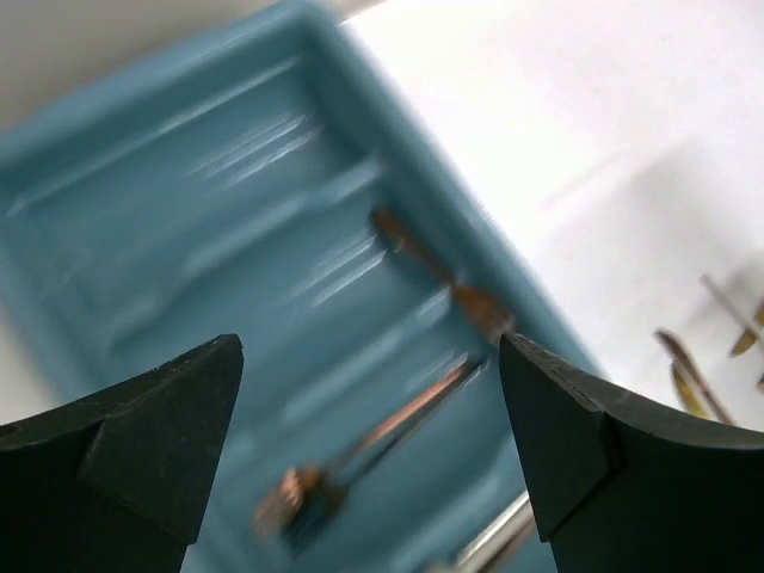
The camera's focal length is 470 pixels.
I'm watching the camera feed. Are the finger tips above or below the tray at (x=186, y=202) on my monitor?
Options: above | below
below
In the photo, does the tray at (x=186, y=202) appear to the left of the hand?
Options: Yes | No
Yes
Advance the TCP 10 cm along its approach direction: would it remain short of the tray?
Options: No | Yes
Yes
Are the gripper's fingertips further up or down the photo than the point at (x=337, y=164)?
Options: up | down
down
